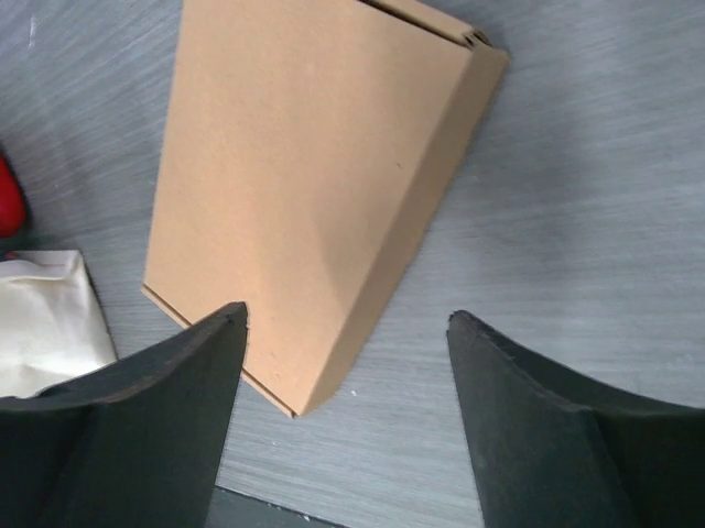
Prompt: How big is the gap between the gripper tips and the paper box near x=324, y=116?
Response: Approximately 8.0 cm

